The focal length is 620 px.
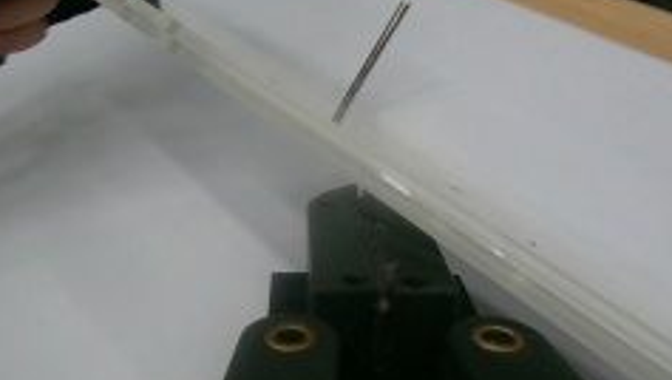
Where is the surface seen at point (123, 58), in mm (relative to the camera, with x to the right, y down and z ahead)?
(-154, -95, 440)

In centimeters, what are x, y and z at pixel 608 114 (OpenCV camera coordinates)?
(15.8, -4.4, 37.0)

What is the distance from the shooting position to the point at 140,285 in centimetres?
28.8

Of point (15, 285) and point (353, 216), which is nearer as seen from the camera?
point (353, 216)

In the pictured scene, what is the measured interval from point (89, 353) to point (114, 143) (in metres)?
0.148

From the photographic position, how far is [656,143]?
350 millimetres

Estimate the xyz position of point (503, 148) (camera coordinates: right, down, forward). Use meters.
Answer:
(0.093, -0.023, 0.352)

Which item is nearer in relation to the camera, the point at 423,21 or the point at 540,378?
the point at 540,378

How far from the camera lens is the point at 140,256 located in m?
0.301

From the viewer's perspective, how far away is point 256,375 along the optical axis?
0.066 m

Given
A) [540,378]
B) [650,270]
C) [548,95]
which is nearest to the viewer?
[540,378]

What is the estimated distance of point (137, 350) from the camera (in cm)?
26.2

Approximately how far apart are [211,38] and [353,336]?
1.335 feet

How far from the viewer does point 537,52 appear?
422 millimetres

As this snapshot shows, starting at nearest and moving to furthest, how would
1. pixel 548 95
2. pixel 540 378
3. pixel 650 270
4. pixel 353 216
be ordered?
pixel 540 378 → pixel 353 216 → pixel 650 270 → pixel 548 95

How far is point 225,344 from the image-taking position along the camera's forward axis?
0.263 m

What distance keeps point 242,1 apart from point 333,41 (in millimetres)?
99

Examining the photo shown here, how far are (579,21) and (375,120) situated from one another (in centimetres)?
21.3

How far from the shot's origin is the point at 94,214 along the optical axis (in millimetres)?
323

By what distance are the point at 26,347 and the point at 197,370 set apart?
80mm

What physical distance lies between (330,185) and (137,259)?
0.108 m

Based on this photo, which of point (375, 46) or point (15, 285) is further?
point (375, 46)

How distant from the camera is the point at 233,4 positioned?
19.40 inches
